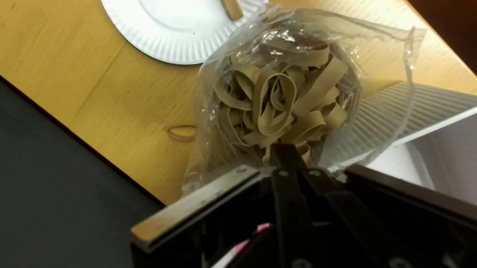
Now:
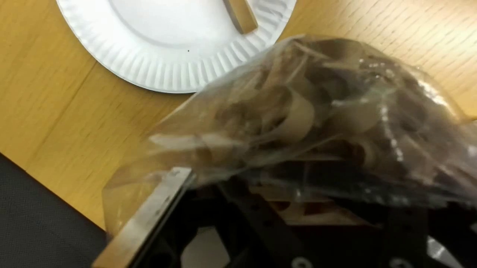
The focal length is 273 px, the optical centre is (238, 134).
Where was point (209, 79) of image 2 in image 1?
[209, 54]
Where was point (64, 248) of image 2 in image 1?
[98, 186]
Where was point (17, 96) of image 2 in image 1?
[65, 69]
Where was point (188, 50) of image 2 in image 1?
[193, 33]
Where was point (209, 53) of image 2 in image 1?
[209, 35]
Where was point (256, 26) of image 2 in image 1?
[242, 15]
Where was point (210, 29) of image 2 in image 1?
[210, 17]
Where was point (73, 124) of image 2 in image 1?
[107, 90]
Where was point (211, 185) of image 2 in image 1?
on the gripper
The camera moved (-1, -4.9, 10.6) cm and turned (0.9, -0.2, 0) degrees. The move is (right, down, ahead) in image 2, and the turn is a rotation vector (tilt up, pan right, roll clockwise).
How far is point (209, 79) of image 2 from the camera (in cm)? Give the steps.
In image 1: (209, 54)
Lens distortion: small
Without the rotation = (209, 54) rotated by (-0.9, 0.2, 0) degrees = (210, 59)
Disparity in y = 59 - 79 = -20 px
Pixels from centre = 59 - 134 = -75 px
Depth = (focal length * move down - pixels from centre * move ahead) / disparity = (273 * (-4.9) - (-75) * 10.6) / (-20) = (-1337.7 - (-795)) / (-20) = -542.7 / (-20) = 27.1 cm
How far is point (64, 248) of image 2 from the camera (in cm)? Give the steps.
In image 1: (98, 186)
Lens distortion: small
Without the rotation = (98, 186) rotated by (-0.9, 0.2, 0) degrees = (99, 190)
Disparity in y = 190 - 248 = -58 px
Pixels from centre = 190 - 134 = 56 px
Depth = (focal length * move down - pixels from centre * move ahead) / disparity = (273 * (-4.9) - 56 * 10.6) / (-58) = (-1337.7 - 593.6) / (-58) = -1931.3 / (-58) = 33.3 cm
